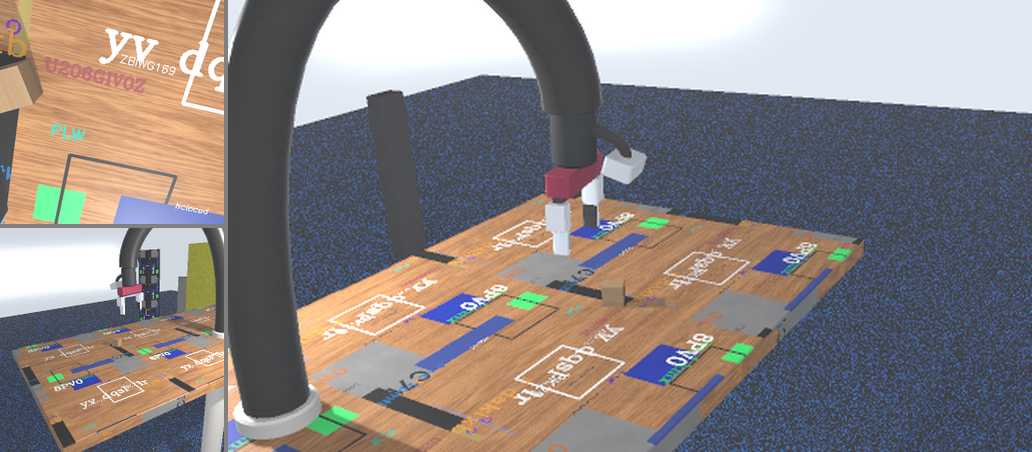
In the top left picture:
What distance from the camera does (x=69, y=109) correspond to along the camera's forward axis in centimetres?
22.4

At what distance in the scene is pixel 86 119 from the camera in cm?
22.7

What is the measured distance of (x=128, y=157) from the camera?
0.787 ft

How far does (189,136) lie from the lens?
231 mm

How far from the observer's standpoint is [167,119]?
0.226 metres

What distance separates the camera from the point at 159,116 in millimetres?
225

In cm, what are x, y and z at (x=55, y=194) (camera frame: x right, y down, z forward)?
(-5.3, 7.8, 25.5)

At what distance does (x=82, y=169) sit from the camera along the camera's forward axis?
24.5cm

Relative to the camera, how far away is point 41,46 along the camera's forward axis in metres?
0.206

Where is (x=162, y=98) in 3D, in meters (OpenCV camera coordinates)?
(0.041, -0.011, 0.219)

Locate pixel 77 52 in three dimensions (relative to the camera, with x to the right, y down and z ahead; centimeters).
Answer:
(-2.7, -4.6, 20.7)

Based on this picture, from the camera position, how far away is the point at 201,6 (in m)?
0.193
